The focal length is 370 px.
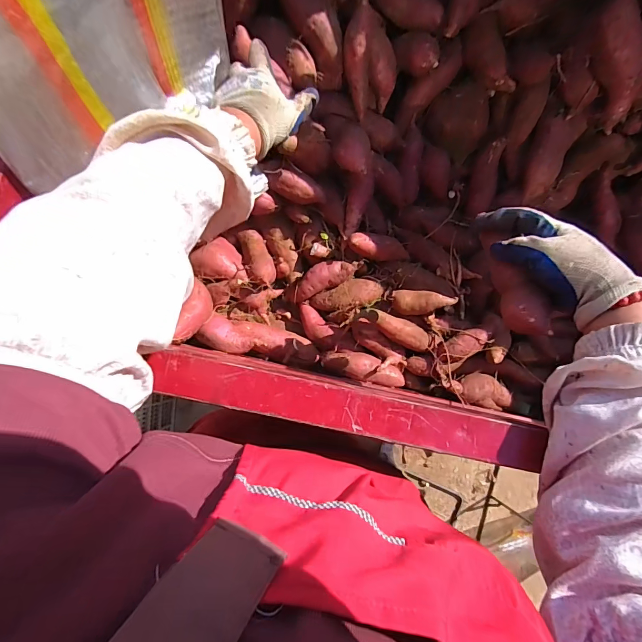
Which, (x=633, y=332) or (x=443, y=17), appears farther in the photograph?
(x=443, y=17)

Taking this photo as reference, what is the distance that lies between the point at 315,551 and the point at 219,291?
18.56 inches

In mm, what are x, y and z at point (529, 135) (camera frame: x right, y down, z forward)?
(335, -295, 590)

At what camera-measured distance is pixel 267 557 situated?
159 millimetres

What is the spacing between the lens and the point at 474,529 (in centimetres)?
120.1

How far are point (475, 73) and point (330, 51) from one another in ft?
0.751

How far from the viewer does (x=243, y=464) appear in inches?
8.73

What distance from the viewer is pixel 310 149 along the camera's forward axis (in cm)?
56.9

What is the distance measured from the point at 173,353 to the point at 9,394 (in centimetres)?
16.3

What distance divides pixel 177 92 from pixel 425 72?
36.5 centimetres

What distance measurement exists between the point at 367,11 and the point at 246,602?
668mm

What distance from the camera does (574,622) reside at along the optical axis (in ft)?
0.760

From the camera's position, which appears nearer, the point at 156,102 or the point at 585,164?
the point at 156,102

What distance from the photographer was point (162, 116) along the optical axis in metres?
0.317

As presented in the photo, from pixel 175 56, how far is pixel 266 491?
1.573ft

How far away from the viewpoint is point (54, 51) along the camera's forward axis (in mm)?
322

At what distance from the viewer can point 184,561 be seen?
145 millimetres

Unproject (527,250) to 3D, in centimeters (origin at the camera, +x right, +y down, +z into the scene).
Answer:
(19.9, -6.7, 35.0)

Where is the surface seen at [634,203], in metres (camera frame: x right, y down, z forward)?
(0.535, -0.198, 0.614)

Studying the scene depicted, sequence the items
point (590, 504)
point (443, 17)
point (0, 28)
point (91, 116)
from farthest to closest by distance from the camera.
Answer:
point (443, 17) > point (91, 116) > point (0, 28) > point (590, 504)

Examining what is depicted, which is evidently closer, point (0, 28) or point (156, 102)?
point (0, 28)

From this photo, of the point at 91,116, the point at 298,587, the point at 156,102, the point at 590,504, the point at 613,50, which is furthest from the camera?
the point at 613,50

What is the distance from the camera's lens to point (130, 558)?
0.141 m
